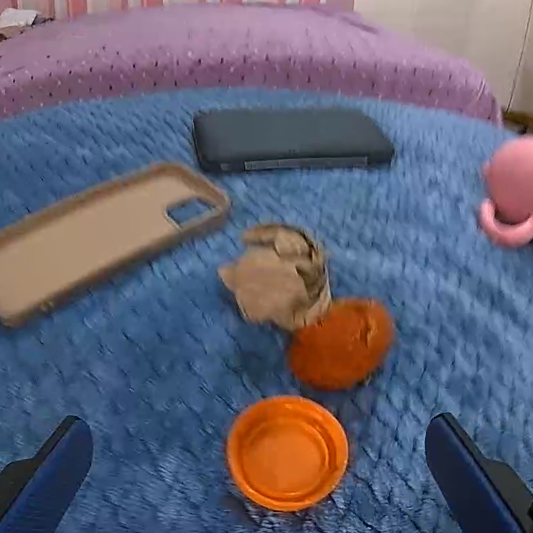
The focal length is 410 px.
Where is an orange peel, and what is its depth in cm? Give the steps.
Location: (340, 343)
Edges: (300, 381), (387, 310)
Apparent span = √((387 - 300)² + (381 - 310)²) = 112 px
Physical span ≈ 4.5 cm
Distance from the camera = focal length × physical span / apparent span = 410 × 4.5 / 112 = 16.5 cm
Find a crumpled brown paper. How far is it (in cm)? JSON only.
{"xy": [280, 274], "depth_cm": 15.9}
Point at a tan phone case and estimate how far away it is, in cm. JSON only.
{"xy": [102, 239], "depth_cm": 22.0}
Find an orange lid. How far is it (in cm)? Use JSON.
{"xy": [287, 452], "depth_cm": 13.9}
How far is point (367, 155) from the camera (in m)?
0.292
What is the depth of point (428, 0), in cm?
169.0
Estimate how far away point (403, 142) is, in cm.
32.9
